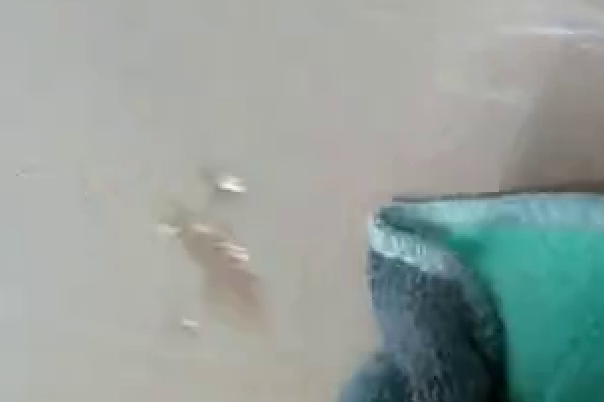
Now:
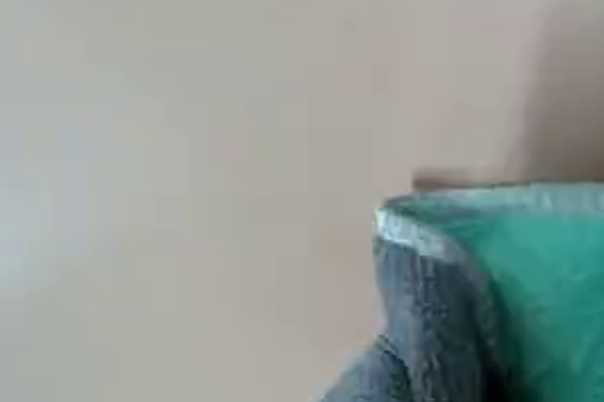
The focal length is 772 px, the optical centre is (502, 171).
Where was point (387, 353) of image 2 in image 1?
moved
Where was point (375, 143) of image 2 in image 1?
out of view
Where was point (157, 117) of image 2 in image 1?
out of view
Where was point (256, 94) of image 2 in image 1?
out of view
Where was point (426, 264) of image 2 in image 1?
moved
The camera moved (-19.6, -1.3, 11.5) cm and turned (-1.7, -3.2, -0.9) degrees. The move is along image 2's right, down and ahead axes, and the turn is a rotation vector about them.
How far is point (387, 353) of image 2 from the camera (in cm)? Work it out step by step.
In image 1: it moved, so can't triangulate
Estimated depth: about 14.5 cm
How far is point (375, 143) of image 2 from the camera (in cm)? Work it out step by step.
In image 1: out of view, so can't triangulate
Estimated depth: about 16.0 cm
